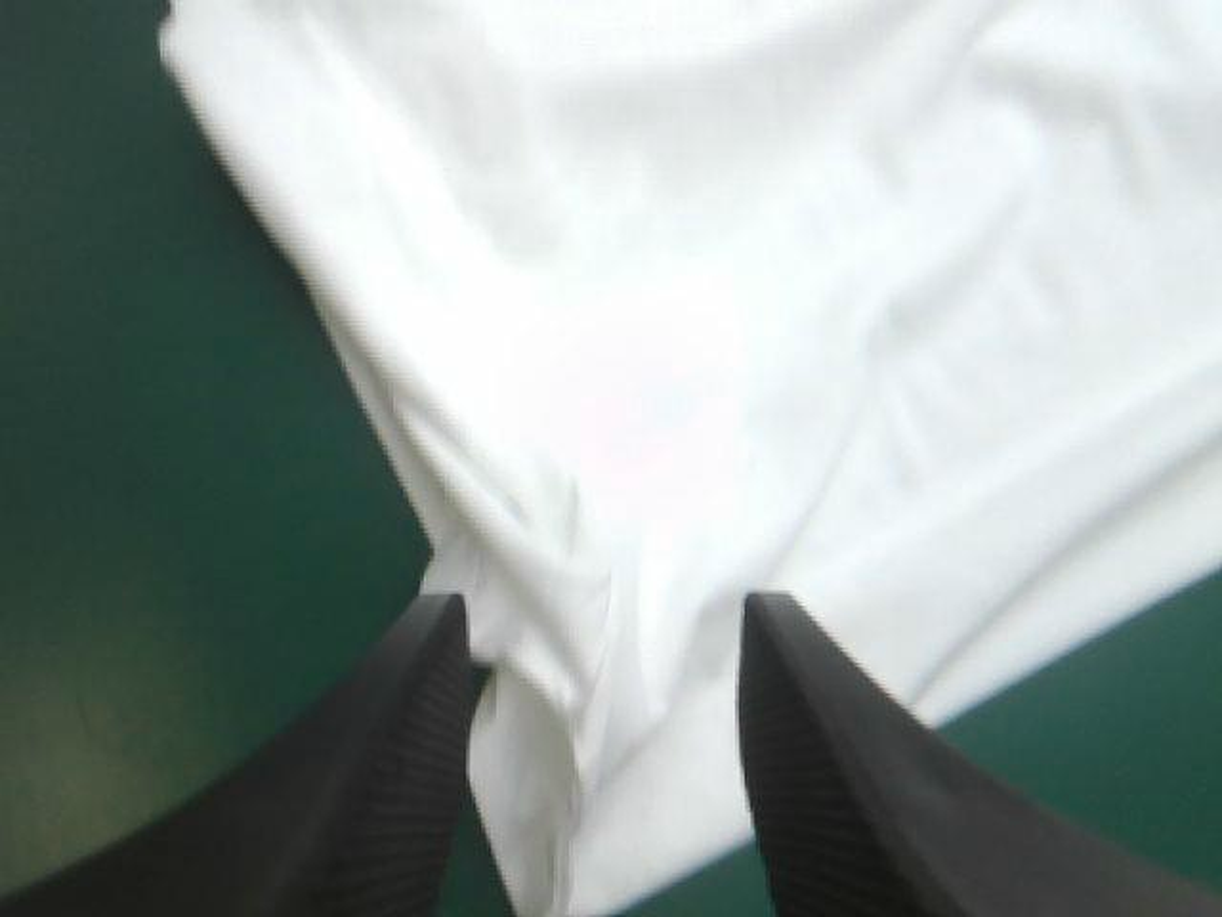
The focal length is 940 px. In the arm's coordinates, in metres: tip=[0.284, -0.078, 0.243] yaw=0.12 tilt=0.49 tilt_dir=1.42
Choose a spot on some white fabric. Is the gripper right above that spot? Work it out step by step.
White fabric: pixel (821, 300)
Where the gripper would land: (544, 586)
Gap right in the image: about 0.090 m
Gap up in the image: about 0.082 m
Image right, in the arm's axes = (cos(yaw), sin(yaw)) = (cos(0.12), sin(0.12)) = (0.993, 0.120)
Image up, in the arm's axes = (-sin(yaw), cos(yaw)) = (-0.120, 0.993)
Move = gap right * image right + gap up * image up = 0.090 * (0.993, 0.120) + 0.082 * (-0.120, 0.993) = (0.080, 0.092) m
Goal = tip + move = (0.284, -0.078) + (0.080, 0.092) = (0.364, 0.014) m
Length of the move = sqrt(0.080^2 + 0.092^2) = 0.122 m
Lined up (within 0.02 m)? 0.122 >= 0.02, so no
